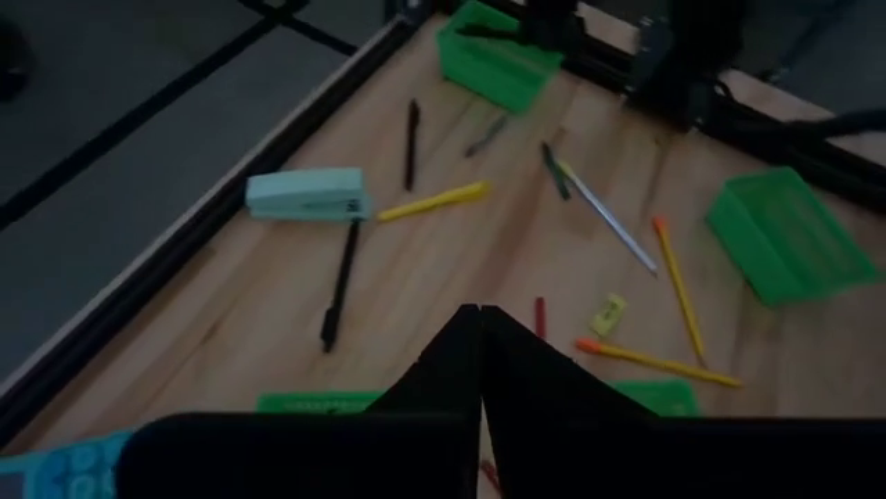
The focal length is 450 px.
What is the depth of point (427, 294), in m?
0.447
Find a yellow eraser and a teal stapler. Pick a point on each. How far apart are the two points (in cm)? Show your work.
Yellow eraser: pixel (607, 318), depth ≈ 46.0 cm
Teal stapler: pixel (319, 194), depth ≈ 43.7 cm
Offset in the image plane ≈ 31.4 cm
Depth offset = 46.0 − 43.7 = 2.3 cm
Straight-line distance = √(offset in the image plane² + depth offset²) = √(31.4² + 2.3²) = 31.5 cm
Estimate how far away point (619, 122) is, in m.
0.619
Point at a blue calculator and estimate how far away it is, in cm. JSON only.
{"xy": [69, 471], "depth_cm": 31.0}
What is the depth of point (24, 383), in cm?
34.3
